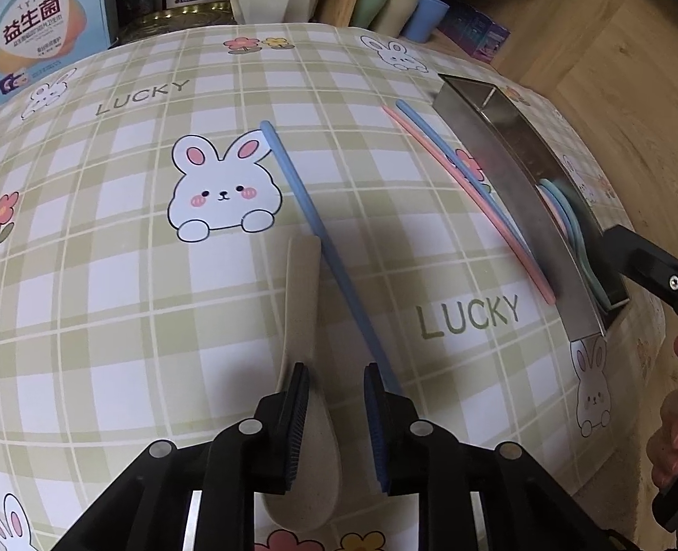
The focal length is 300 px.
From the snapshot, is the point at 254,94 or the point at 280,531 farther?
the point at 254,94

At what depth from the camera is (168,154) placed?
0.173m

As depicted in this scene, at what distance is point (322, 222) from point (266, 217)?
0.109 ft

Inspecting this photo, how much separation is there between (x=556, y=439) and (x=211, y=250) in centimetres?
27.4

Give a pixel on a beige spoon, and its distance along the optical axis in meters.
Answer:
(305, 311), 0.144 meters

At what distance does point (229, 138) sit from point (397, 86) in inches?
7.80

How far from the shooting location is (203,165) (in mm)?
175

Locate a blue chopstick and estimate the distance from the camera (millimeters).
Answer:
(329, 247), 171 millimeters

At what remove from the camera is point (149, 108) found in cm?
18.8

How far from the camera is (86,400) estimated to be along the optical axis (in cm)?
10.3

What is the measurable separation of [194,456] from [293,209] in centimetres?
14.4

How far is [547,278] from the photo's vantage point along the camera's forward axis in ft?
0.693

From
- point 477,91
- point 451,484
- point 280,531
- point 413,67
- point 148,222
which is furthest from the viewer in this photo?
point 413,67

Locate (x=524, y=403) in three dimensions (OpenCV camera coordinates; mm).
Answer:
(128, 85, 163)

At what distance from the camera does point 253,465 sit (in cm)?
6.2

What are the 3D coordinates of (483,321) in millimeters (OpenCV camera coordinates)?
(95, 29, 179)

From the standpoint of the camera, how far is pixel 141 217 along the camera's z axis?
0.494 feet

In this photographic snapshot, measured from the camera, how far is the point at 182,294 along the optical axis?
0.140 m

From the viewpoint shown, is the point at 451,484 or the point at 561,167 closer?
the point at 451,484
